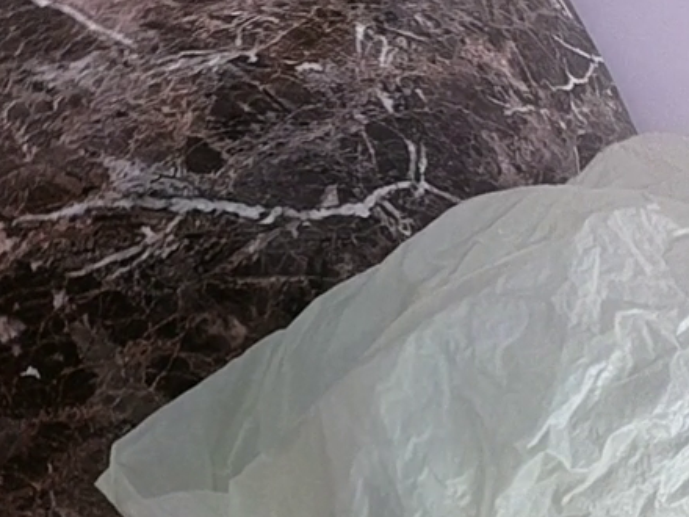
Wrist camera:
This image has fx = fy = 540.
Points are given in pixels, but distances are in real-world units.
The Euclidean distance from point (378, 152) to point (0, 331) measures one hundred eighty-four millimetres.
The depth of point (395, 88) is two hundred eighty-one millimetres.
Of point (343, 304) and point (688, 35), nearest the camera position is point (343, 304).
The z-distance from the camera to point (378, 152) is two hundred fifty-seven millimetres.
